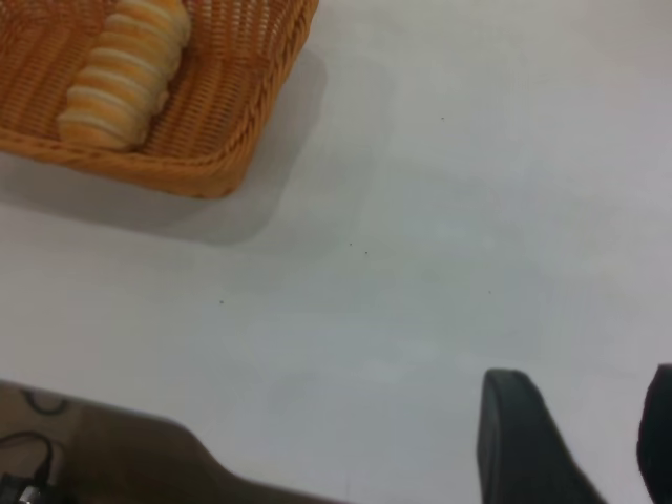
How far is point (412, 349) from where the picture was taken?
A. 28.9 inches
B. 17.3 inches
B.
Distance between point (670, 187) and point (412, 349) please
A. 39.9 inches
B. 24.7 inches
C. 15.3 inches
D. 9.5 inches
D.
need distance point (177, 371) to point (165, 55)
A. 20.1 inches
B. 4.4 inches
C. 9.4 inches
C.
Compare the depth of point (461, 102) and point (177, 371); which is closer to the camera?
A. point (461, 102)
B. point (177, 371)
B.
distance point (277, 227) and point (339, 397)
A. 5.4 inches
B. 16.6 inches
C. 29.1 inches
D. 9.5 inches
A.
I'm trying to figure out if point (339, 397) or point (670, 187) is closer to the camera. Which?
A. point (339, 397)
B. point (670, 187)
A.
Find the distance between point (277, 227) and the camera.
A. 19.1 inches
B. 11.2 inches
A.
